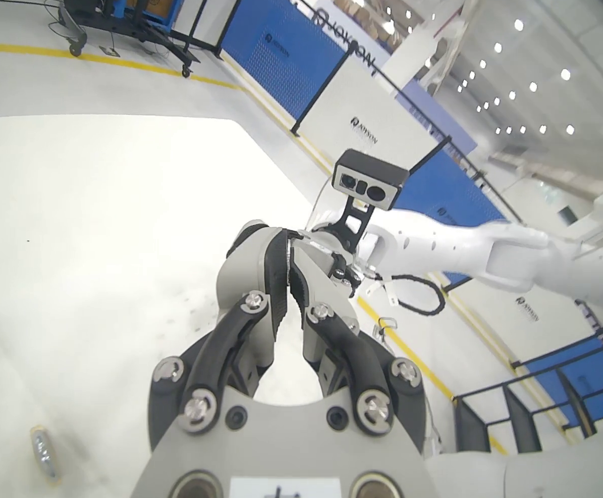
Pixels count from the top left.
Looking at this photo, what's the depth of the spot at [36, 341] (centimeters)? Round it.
Roughly 19 centimeters.
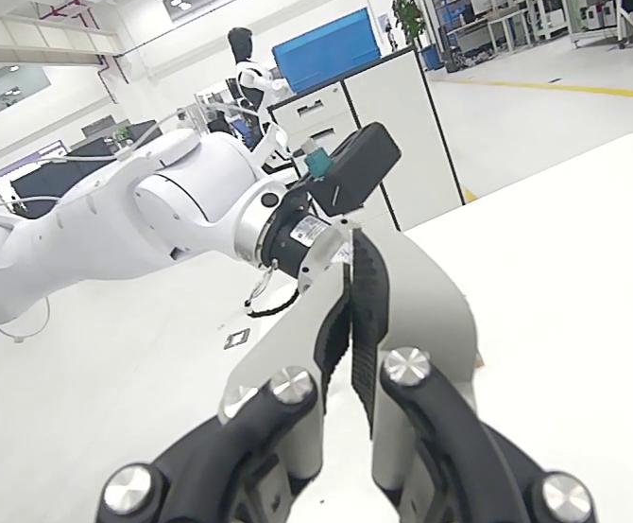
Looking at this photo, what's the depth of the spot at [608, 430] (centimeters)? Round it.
Roughly 26 centimeters.
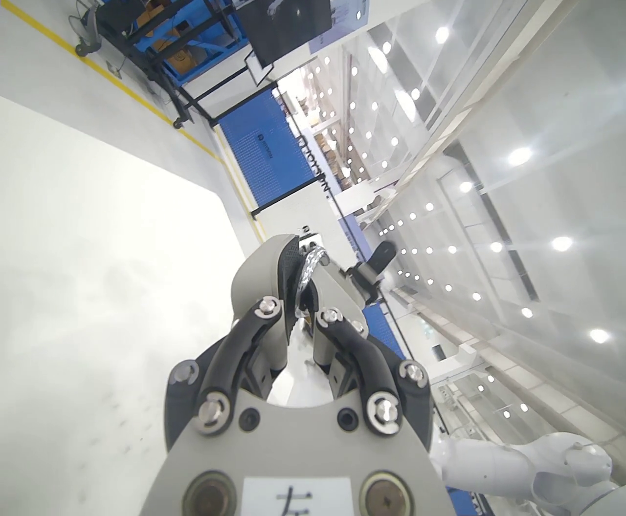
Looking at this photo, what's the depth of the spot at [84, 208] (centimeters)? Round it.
Roughly 27 centimeters.
